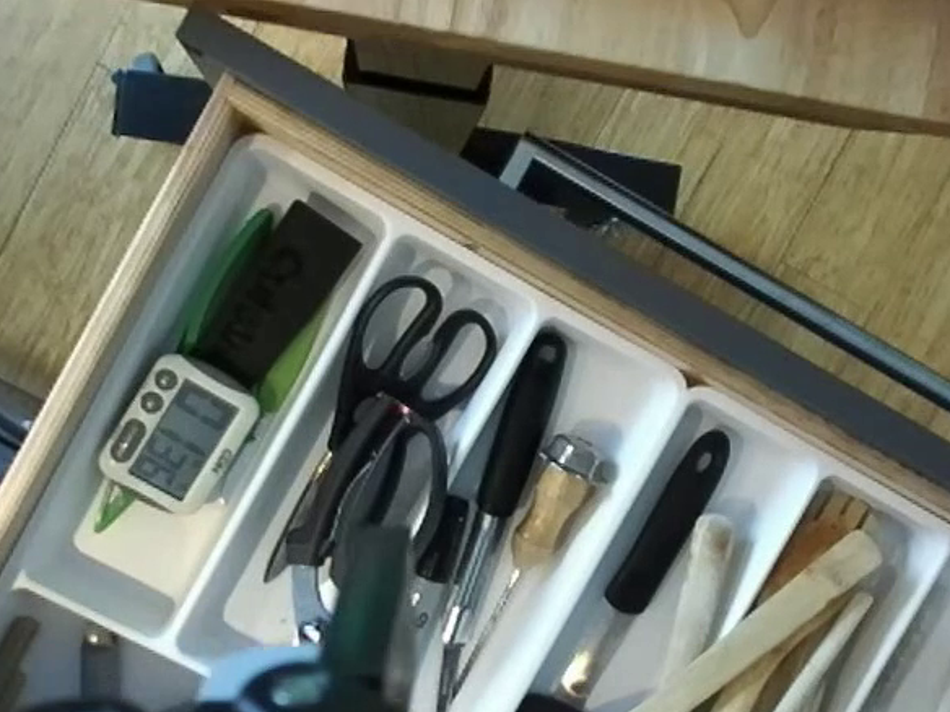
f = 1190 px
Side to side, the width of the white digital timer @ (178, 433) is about 0.064 m.
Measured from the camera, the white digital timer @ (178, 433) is 0.666 m away.
